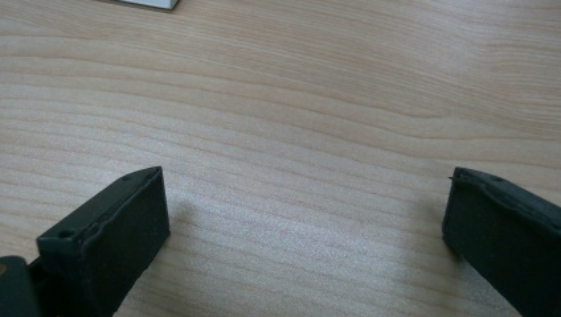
Can you tell how far pixel (216, 111) is from the camera?
A: 6.0 centimetres B: 11.9 centimetres
Answer: B
Is pixel (372, 197) more remote from the camera than pixel (523, 304)?
A: No B: Yes
Answer: B
How far are pixel (248, 188) and pixel (523, 304) from each other?
A: 1.7 centimetres B: 0.8 centimetres C: 3.7 centimetres D: 8.1 centimetres
Answer: D
